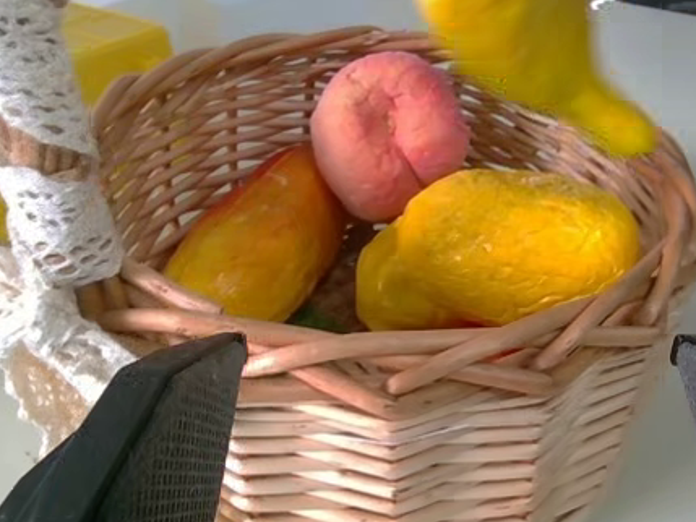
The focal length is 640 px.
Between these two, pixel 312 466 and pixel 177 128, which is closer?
pixel 312 466

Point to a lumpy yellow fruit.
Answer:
(510,243)

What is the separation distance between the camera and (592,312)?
0.135 m

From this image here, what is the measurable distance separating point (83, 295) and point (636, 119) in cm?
14.5

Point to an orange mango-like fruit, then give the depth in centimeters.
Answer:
(266,237), 25.3 centimeters

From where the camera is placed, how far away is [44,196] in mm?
127

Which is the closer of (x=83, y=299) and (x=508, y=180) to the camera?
(x=83, y=299)

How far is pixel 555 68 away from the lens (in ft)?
0.512

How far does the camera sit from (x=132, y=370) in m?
0.082

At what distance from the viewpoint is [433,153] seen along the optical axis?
9.64 inches

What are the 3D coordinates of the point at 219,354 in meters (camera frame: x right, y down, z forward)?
(-0.019, 0.014, 0.097)

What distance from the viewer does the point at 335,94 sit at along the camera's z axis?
249 mm

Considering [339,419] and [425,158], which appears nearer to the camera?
[339,419]

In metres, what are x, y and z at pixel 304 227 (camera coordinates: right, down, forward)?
(-0.017, -0.013, 0.260)

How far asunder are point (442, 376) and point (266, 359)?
3.6 centimetres

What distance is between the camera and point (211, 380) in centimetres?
9.2

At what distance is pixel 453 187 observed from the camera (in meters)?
0.202

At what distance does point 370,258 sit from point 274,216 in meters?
0.056

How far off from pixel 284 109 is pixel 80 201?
0.568 feet
